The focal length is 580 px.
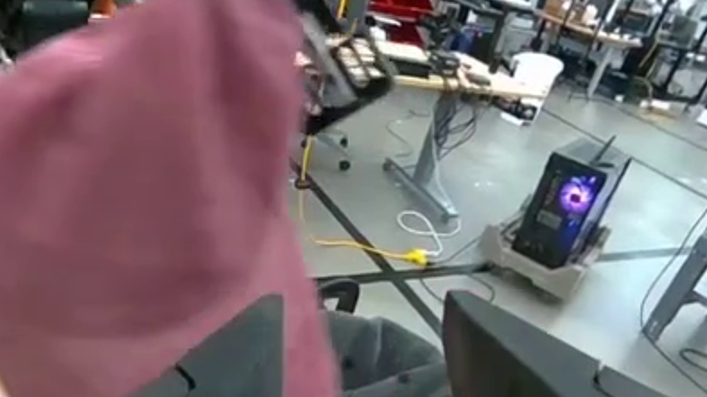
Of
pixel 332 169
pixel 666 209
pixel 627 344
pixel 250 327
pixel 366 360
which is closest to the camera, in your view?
pixel 250 327

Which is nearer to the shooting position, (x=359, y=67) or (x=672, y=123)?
(x=359, y=67)

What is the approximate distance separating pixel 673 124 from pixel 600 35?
42.80 inches

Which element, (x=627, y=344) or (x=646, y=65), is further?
(x=646, y=65)

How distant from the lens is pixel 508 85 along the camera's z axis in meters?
3.193

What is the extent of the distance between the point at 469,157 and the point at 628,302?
1635mm

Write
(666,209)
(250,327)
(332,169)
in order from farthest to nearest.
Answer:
(666,209) > (332,169) > (250,327)

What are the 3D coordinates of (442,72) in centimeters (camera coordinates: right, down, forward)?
(42.4, -61.1, 288.3)

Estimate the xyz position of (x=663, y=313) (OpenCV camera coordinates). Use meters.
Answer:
(1.393, 0.522, 2.711)

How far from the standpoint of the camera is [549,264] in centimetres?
274.6

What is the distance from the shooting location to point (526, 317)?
8.539 ft

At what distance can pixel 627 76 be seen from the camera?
223.63 inches

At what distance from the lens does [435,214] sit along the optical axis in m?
3.273

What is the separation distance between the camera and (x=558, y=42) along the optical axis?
223.88 inches

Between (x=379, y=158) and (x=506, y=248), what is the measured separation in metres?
1.228

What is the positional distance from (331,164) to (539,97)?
48.08 inches

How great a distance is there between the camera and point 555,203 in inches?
105.26

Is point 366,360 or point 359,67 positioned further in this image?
point 366,360

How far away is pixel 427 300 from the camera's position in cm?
250.3

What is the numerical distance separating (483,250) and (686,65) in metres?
3.741

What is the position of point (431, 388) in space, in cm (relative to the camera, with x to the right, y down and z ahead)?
(5.5, 13.6, 41.4)

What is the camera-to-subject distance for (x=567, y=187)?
2.625m

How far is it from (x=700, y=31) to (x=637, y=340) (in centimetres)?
383.9
